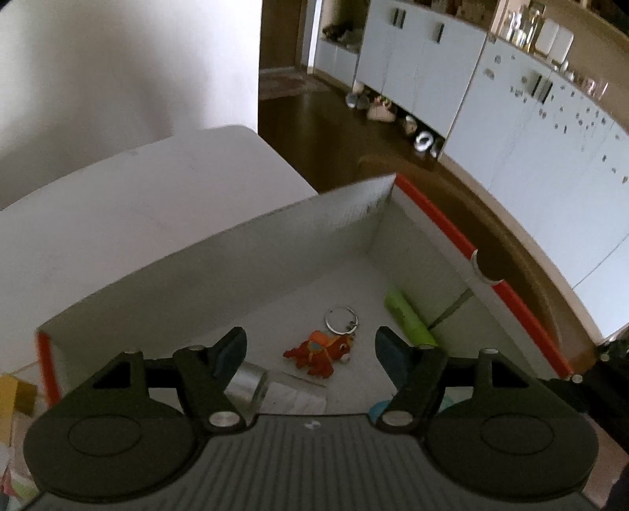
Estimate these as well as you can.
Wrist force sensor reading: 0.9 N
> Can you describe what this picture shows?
A black gripper is over an open box with a few small items inside, next to a white table, with a dark floor and a row of white cabinets in the background.
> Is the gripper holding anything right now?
No, it doesn't appear to be holding anything
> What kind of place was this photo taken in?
Indoors, in a room with white cabinets
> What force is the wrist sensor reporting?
0.9 N
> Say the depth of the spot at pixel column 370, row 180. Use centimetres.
Roughly 20.6 centimetres.
